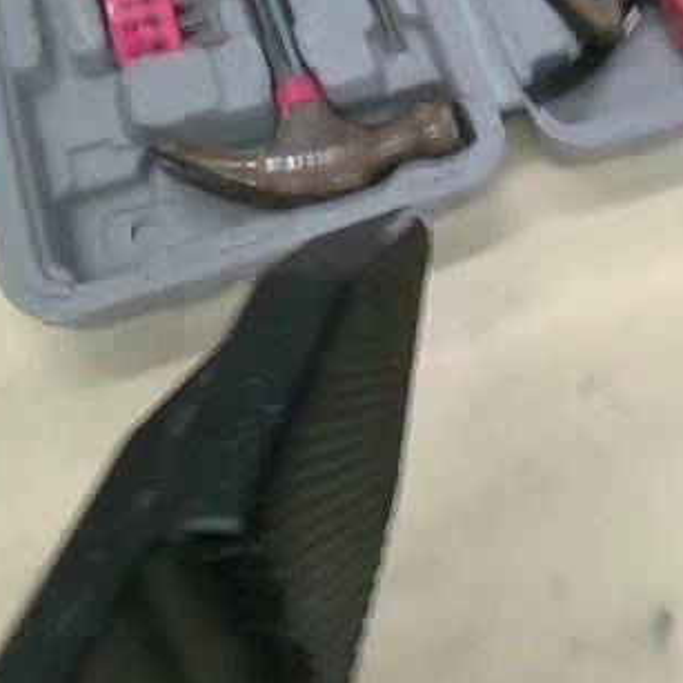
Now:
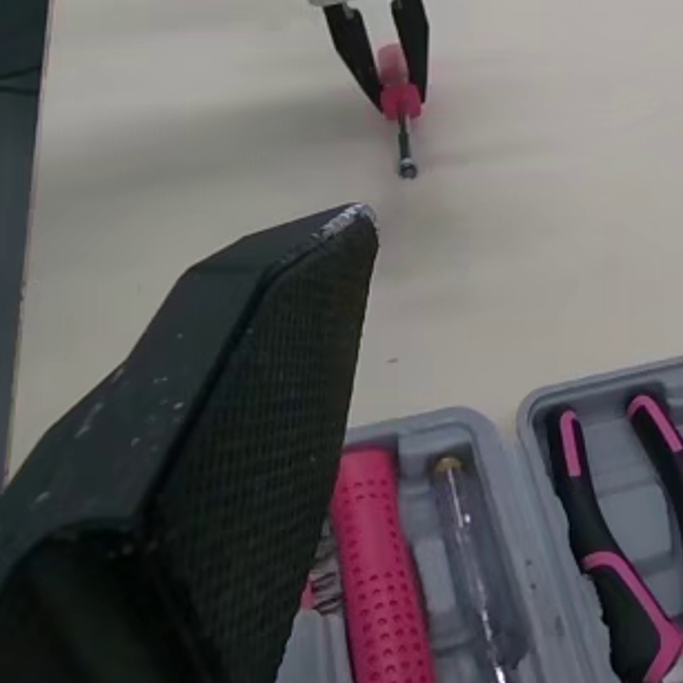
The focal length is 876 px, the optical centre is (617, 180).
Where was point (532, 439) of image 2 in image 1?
out of view
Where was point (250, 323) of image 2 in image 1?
on the gripper
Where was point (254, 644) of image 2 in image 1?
on the gripper
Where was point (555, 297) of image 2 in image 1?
out of view
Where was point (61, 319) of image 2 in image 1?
out of view
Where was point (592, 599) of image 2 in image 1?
out of view
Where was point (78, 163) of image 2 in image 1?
out of view
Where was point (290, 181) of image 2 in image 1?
out of view
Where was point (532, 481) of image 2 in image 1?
out of view
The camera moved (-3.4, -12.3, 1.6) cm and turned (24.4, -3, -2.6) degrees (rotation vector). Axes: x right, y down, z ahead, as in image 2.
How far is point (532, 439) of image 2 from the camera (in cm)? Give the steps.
Same point in image 1: out of view, so can't triangulate
Depth ~ 31.7 cm
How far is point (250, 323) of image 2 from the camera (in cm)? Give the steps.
Same point in image 1: it moves with the camera, so can't triangulate
Depth ~ 6.8 cm
